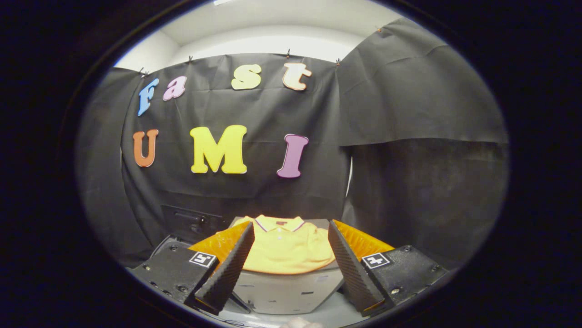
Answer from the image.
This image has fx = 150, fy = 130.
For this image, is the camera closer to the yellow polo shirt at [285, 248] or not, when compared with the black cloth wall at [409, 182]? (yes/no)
Yes
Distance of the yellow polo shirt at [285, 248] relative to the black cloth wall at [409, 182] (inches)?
My estimate is 19.4 in.
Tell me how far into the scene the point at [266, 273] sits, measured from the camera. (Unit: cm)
Its depth is about 23.3 cm.
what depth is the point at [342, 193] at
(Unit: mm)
That's 820 mm.
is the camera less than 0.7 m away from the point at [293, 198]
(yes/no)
No
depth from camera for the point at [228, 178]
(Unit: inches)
About 31.5 in.
